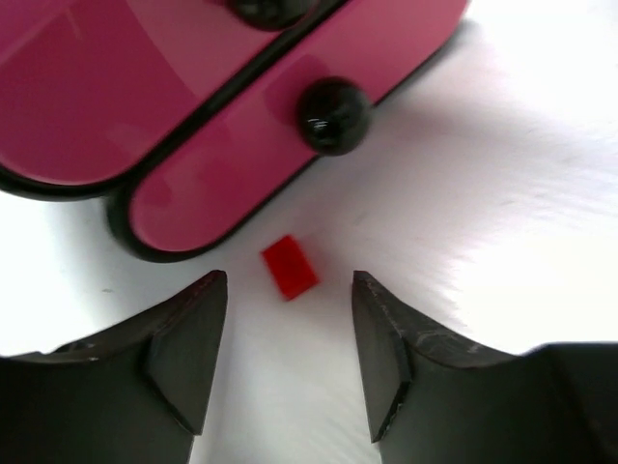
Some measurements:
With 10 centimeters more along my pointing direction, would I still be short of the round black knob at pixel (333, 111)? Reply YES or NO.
NO

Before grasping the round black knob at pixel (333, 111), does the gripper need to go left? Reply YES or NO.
NO

